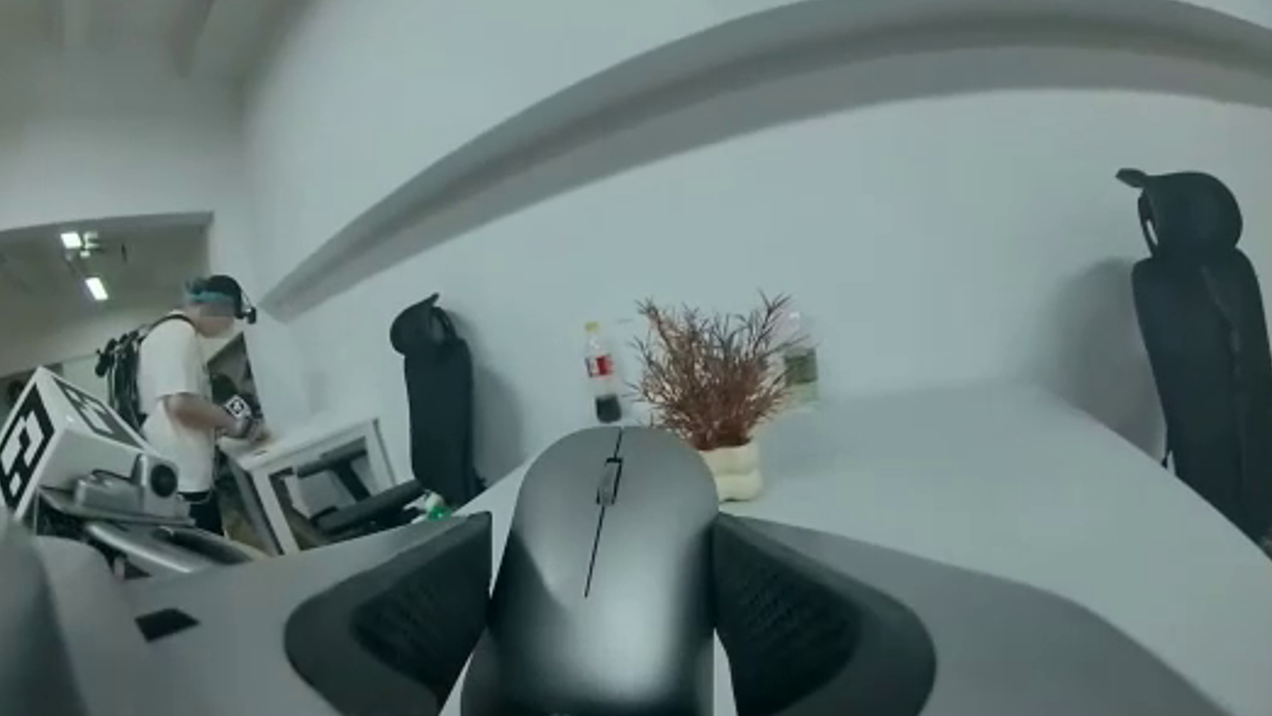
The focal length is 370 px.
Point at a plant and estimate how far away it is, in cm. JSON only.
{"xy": [707, 373], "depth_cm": 41.8}
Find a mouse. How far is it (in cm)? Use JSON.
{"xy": [605, 529], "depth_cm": 9.0}
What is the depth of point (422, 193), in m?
1.014
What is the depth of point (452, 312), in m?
1.131
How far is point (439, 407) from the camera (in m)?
1.037
